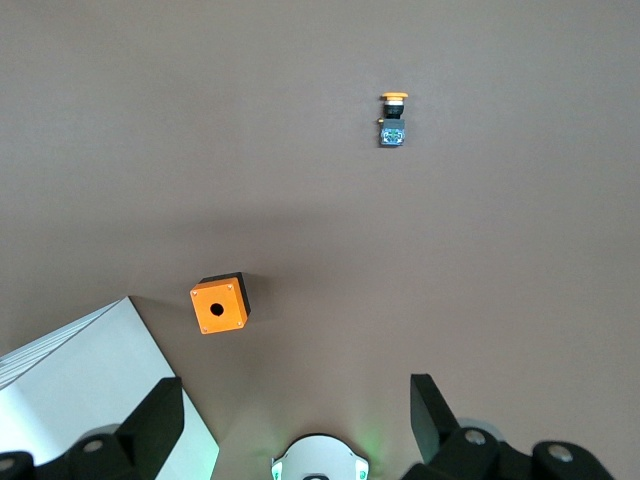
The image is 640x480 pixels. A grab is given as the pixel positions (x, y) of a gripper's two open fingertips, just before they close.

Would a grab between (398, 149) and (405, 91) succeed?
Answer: Yes

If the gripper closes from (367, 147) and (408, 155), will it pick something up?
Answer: No

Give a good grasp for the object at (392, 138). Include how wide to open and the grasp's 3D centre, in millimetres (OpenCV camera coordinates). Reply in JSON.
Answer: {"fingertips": [[375, 119], [408, 121]], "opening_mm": 51, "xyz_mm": [108, -189, 601]}

